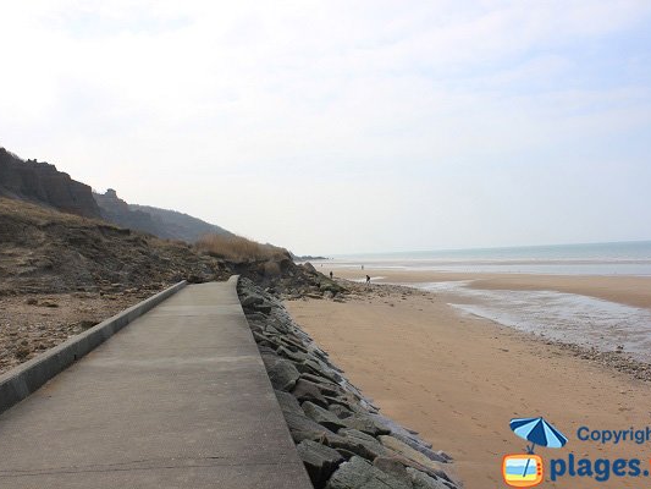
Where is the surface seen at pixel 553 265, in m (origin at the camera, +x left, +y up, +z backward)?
(-22.34, -2.11, -52.27)

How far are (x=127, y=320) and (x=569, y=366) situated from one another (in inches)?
311

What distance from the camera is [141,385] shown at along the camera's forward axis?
13.9 feet

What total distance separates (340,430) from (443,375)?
480cm

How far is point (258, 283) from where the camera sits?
2115 cm

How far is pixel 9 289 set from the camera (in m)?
10.9

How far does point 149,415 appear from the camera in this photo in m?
3.47

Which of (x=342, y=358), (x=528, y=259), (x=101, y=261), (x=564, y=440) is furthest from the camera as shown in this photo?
(x=528, y=259)

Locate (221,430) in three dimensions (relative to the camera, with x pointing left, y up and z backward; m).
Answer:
(0.62, -1.11, -3.13)

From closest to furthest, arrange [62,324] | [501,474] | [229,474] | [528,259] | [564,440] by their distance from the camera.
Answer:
[229,474]
[501,474]
[564,440]
[62,324]
[528,259]

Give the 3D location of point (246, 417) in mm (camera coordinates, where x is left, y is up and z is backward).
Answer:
(509, -1108, -3363)

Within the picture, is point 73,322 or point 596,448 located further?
point 73,322

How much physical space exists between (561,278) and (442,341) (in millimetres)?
25523

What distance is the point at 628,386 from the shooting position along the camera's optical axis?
861 cm

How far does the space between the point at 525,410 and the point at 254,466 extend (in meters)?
5.33

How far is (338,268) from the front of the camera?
232 feet

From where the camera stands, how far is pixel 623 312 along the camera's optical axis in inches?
696

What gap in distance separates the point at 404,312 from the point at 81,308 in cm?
1112

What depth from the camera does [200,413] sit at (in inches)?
136

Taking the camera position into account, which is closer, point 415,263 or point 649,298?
point 649,298

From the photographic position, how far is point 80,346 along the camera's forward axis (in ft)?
17.5

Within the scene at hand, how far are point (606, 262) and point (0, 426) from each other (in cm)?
6103

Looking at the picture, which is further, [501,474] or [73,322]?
[73,322]
